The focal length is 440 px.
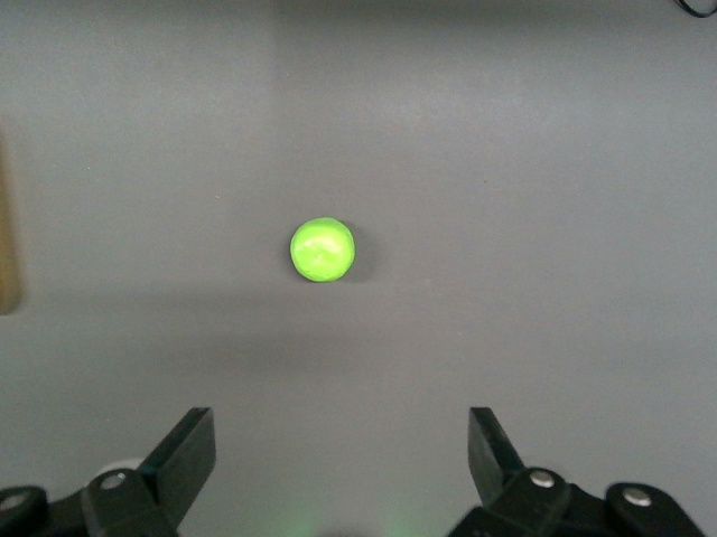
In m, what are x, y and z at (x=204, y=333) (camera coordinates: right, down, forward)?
(-0.217, 0.088, 0.597)

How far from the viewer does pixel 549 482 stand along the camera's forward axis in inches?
3.98

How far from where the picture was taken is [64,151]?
54.2cm

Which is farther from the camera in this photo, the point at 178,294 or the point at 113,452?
the point at 113,452

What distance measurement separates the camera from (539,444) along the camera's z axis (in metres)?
0.632

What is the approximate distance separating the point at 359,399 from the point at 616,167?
459 mm

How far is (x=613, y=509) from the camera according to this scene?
9.4cm

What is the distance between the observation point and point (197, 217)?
1.838ft

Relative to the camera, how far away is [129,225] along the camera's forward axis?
563 mm

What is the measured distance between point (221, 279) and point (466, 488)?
47.5 cm

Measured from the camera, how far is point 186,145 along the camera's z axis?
0.540m

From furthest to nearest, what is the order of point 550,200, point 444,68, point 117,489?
point 550,200, point 444,68, point 117,489

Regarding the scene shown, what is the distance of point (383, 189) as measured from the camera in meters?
0.551

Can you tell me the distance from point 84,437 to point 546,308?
2.264 feet

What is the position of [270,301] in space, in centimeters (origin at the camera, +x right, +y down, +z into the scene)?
(-12.3, 4.2, 58.6)

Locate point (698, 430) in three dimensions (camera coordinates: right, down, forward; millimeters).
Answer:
(490, 233, 625)

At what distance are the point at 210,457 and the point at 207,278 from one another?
45.9 centimetres

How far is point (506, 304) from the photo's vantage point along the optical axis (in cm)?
58.4

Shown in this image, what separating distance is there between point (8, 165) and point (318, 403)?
51.2cm

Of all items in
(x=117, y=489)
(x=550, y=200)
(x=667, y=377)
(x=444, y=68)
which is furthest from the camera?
(x=667, y=377)

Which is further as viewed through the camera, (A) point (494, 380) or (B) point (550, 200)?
(A) point (494, 380)

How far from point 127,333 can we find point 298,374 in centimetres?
24.4

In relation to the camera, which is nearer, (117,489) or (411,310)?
(117,489)
